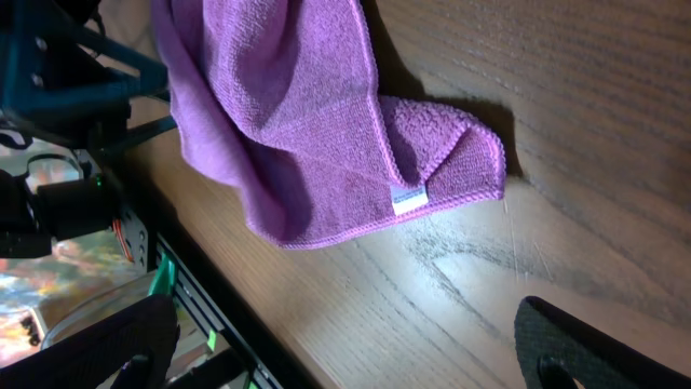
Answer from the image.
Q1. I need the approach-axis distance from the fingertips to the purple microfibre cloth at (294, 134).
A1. Approx. 4.2in

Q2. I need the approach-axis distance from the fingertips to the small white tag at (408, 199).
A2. Approx. 3.2in

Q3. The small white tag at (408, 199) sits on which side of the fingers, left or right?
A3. Right

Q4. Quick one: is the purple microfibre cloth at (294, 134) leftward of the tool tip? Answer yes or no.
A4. Yes

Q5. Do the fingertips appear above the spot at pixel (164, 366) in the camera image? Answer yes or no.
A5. Yes

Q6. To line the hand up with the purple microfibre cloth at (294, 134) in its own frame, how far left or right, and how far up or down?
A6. 1.0in left and 0.9in up

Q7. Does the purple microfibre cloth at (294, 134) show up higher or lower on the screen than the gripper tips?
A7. Higher

